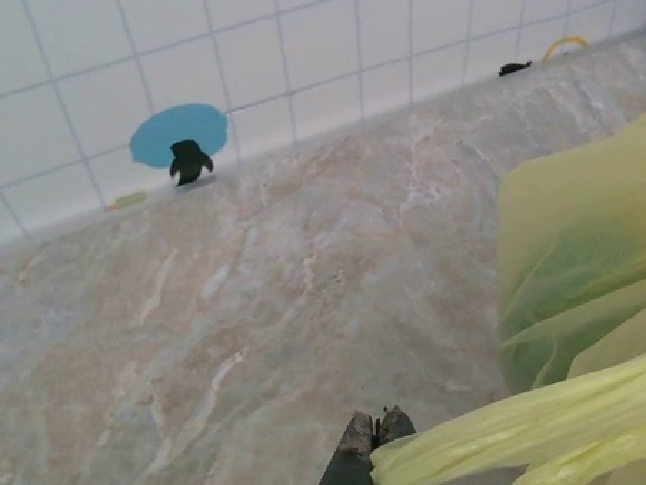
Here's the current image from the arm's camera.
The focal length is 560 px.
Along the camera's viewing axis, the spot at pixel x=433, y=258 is 16.1 inches out.
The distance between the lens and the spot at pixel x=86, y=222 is 19.3 inches.
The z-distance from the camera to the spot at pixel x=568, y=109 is 21.4 inches.
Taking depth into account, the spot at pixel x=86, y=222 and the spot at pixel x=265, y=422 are 10.4 inches apart.
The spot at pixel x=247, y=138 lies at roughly 22.0 inches from the camera.
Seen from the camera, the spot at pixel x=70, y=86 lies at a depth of 18.3 inches.
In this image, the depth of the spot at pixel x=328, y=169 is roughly 20.1 inches.
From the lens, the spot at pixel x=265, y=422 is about 12.8 inches away.
